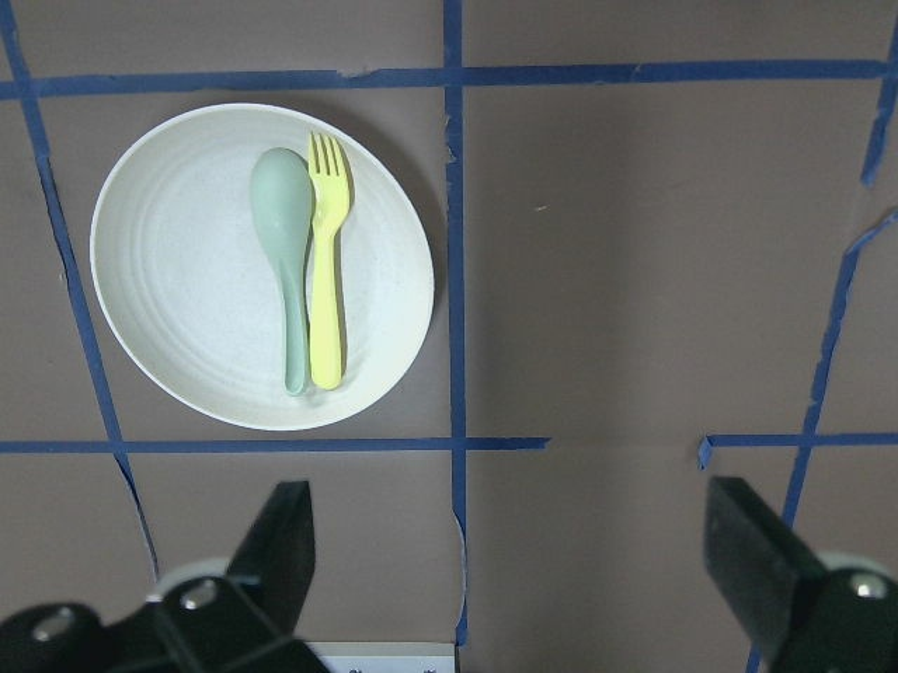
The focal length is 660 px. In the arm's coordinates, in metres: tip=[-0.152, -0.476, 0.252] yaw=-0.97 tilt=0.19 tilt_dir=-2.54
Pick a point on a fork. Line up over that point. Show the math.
Fork: at (327, 281)
Spot straight below the gripper: (487, 234)
Offset right in the image ≈ -0.097 m
Offset up in the image ≈ -0.022 m
Image right, in the arm's axes = (cos(yaw), sin(yaw)) = (cos(-0.97), sin(-0.97)) = (0.565, -0.825)
Image up, in the arm's axes = (-sin(yaw), cos(yaw)) = (0.825, 0.565)
Move = offset right × image right + offset up × image up = -0.097 × (0.565, -0.825) + (-0.022) × (0.825, 0.565) = (-0.073, 0.068) m
Target = tip + move = (-0.152, -0.476) + (-0.073, 0.068) = (-0.225, -0.408) m
Length of the move = √((-0.073)² + 0.068²) = 0.100 m
Lined up before the move (within 0.02 m)? 0.100 ≥ 0.02, so no
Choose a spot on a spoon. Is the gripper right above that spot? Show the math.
Spoon: at (286, 251)
Spot straight below the gripper: (487, 234)
Offset right in the image ≈ -0.117 m
Offset up in the image ≈ -0.002 m
Image right, in the arm's axes = (cos(yaw), sin(yaw)) = (cos(-0.97), sin(-0.97)) = (0.565, -0.825)
Image up, in the arm's axes = (-sin(yaw), cos(yaw)) = (0.825, 0.565)
Move = offset right × image right + offset up × image up = -0.117 × (0.565, -0.825) + (-0.002) × (0.825, 0.565) = (-0.068, 0.095) m
Target = tip + move = (-0.152, -0.476) + (-0.068, 0.095) = (-0.220, -0.381) m
Length of the move = √((-0.068)² + 0.095²) = 0.117 m
Lined up (within 0.02 m)? 0.117 ≥ 0.02, so no
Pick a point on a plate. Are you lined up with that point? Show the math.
Plate: at (183, 295)
Spot straight below the gripper: (487, 234)
Offset right in the image ≈ -0.189 m
Offset up in the image ≈ -0.032 m
Image right, in the arm's axes = (cos(yaw), sin(yaw)) = (cos(-0.97), sin(-0.97)) = (0.565, -0.825)
Image up, in the arm's axes = (-sin(yaw), cos(yaw)) = (0.825, 0.565)
Move = offset right × image right + offset up × image up = -0.189 × (0.565, -0.825) + (-0.032) × (0.825, 0.565) = (-0.133, 0.138) m
Target = tip + move = (-0.152, -0.476) + (-0.133, 0.138) = (-0.285, -0.338) m
Length of the move = √((-0.133)² + 0.138²) = 0.192 m
Lined up (within 0.02 m)? 0.192 ≥ 0.02, so no
